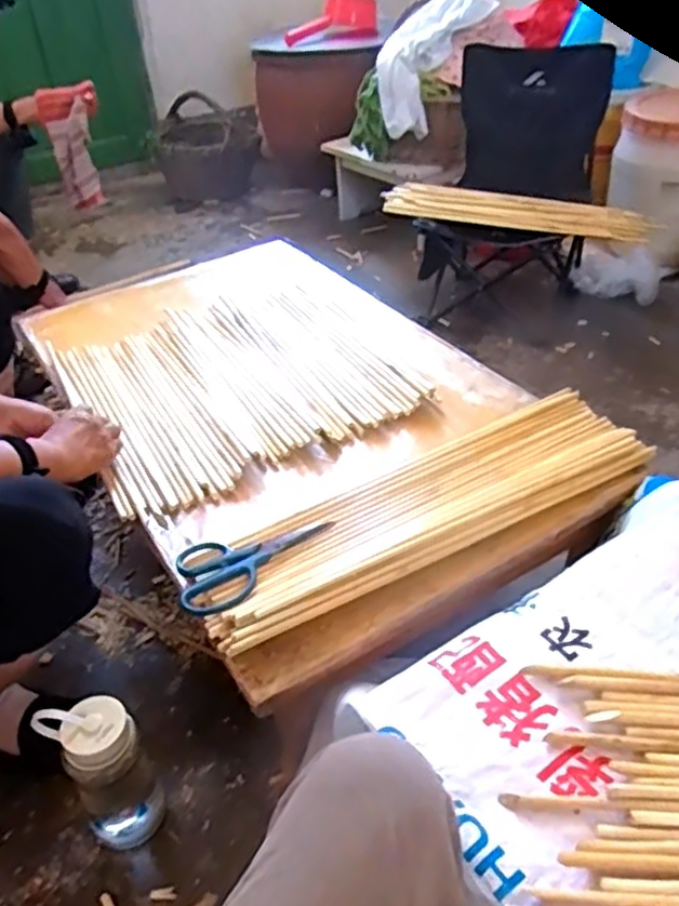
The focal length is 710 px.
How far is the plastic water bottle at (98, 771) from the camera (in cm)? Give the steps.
Opposite edges: (55, 708), (136, 848)
Physical size: about 17.4 cm
Size in pixels = sqrt((136 - 55)^2 + (848 - 708)^2) = 162 px
Distance from the camera = focal length * physical size / size in pixels = 710 * 17.4 / 162 = 76.3 cm
